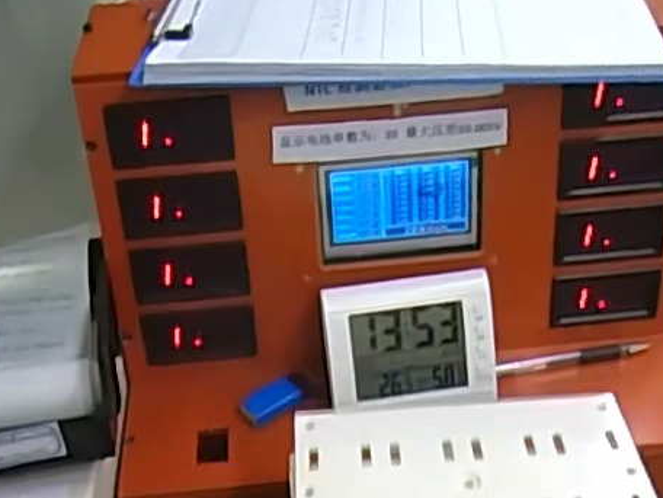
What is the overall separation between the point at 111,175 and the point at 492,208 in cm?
25.5

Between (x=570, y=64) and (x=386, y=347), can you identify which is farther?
(x=386, y=347)

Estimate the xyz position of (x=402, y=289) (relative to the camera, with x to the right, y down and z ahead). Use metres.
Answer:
(0.046, 0.026, 0.595)

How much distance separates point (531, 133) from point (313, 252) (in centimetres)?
16.4

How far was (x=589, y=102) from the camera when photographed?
58.4cm

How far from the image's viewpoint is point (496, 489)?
0.448 meters

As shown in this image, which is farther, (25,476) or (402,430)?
(25,476)

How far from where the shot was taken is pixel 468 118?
0.583m

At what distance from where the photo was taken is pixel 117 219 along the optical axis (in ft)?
1.955

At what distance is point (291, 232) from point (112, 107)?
0.142m

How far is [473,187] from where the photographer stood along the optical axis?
60.9cm

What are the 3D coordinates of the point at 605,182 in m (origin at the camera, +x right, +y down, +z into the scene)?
(0.184, -0.044, 0.613)

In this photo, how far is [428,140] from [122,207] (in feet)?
0.671

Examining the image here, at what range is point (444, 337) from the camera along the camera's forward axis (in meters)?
0.599

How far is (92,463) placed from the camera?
1.779ft

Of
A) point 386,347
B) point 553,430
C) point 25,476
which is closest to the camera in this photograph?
point 553,430

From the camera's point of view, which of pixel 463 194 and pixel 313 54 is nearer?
pixel 313 54

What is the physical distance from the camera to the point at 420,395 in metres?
0.603

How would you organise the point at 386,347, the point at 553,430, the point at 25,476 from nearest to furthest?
the point at 553,430
the point at 25,476
the point at 386,347

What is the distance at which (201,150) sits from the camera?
577 mm

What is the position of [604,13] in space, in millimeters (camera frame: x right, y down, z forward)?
(165, -142, 554)

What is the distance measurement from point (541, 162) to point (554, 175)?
14 mm

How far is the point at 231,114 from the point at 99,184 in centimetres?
9.9
